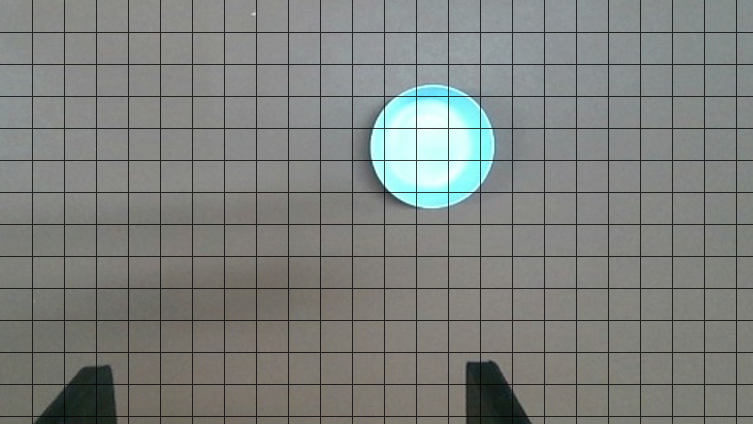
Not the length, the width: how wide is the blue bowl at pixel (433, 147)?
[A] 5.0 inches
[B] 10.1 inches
A
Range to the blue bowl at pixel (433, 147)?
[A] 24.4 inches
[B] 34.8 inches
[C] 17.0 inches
A
